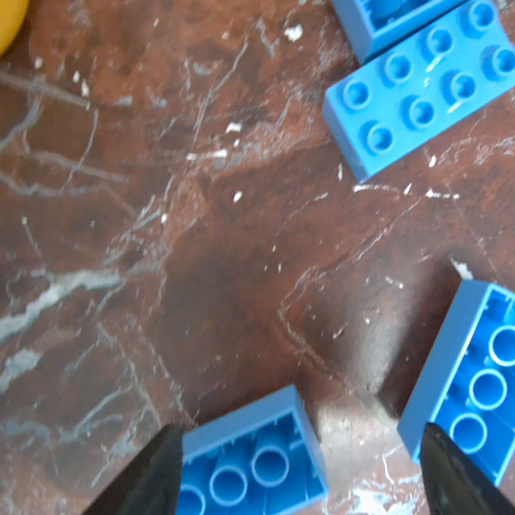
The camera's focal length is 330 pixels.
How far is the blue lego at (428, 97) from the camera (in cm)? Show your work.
Actual size ≈ 3.1 cm
Opposite edges: (396, 46), (448, 127)
Size in pixels = √((448 - 396)² + (127 - 46)²) = 96 px
Depth = focal length × actual size / size in pixels = 330 × 3.1 / 96 = 10.7 cm
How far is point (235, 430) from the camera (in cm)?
11.9
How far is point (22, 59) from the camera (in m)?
0.130
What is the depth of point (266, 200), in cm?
13.4
